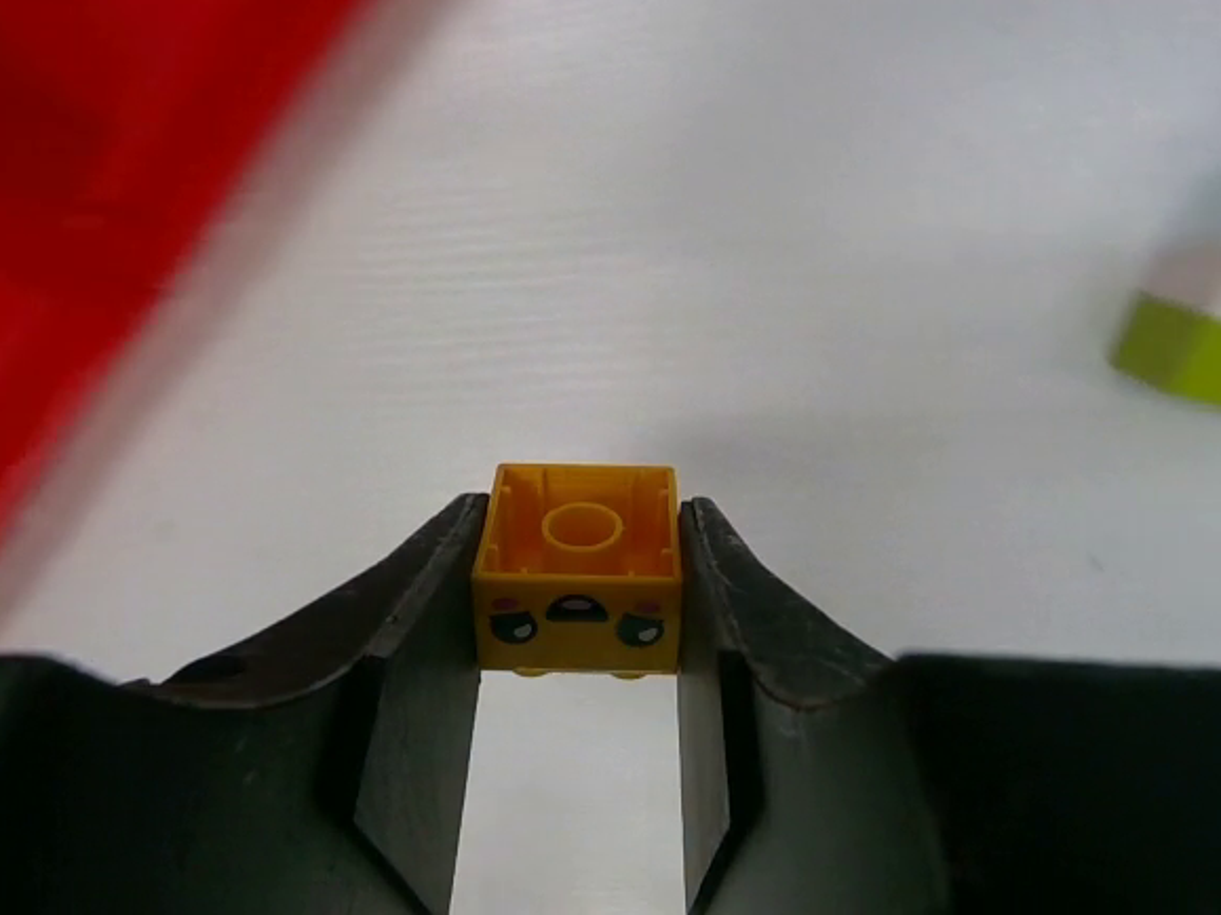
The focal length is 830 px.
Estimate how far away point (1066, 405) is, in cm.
22.5
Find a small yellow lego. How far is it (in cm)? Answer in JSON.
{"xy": [578, 578], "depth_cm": 11.7}
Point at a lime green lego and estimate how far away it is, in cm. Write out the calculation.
Pixel: (1173, 346)
Opposite edges: (1196, 399), (1220, 321)
Span in pixels = √((1220 − 1196)² + (399 − 321)²) = 82 px
Physical span ≈ 1.9 cm
Distance = focal length × physical span ÷ span in pixels = 830 × 1.9 ÷ 82 = 19.2 cm
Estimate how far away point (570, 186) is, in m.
0.221
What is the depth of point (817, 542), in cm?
24.4
